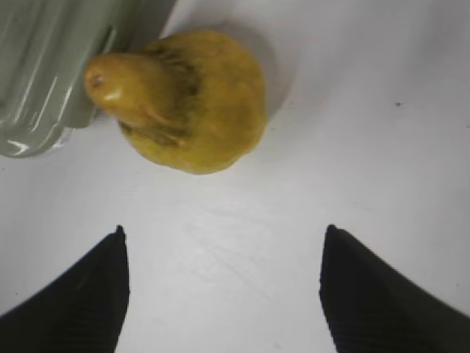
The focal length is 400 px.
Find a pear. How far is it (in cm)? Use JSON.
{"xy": [194, 97], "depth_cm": 16.7}
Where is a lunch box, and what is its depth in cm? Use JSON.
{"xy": [40, 65], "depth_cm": 18.3}
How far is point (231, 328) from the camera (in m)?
0.248
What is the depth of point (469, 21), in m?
0.193
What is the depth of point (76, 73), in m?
0.181
